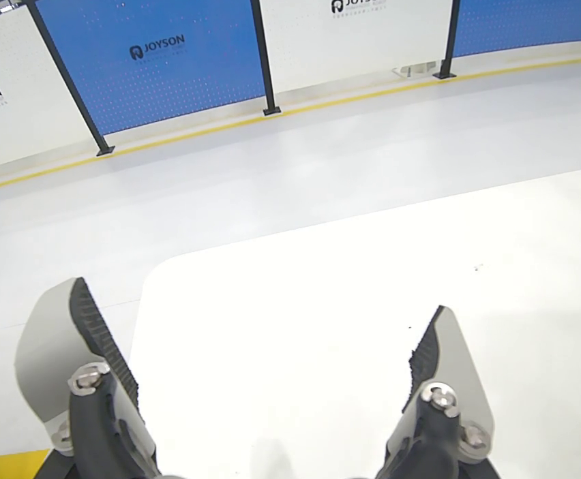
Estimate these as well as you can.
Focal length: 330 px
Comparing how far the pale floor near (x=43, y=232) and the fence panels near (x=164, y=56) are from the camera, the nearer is the pale floor.
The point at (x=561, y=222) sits 0.41 meters from the camera.
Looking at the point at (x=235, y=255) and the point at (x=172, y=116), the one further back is the point at (x=172, y=116).
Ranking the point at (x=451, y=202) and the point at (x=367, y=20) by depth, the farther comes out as the point at (x=367, y=20).
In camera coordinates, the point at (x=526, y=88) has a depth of 2.55 meters.
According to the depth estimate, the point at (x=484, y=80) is 2.76 meters from the camera.
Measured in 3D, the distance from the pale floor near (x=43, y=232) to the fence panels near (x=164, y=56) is 1.49 meters.
